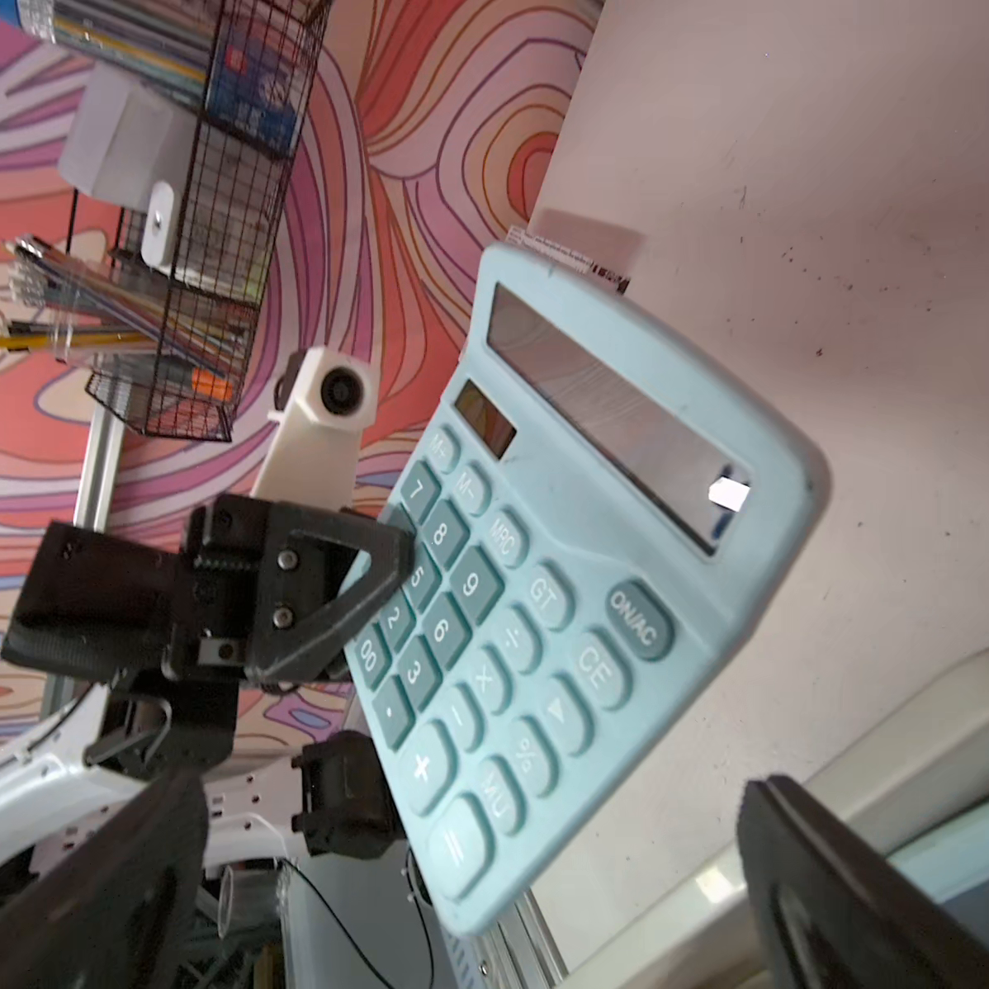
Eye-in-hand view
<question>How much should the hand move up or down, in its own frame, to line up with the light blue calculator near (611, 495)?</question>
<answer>Up 2.8 cm</answer>
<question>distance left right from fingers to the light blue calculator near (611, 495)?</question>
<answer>Right 2.9 cm</answer>
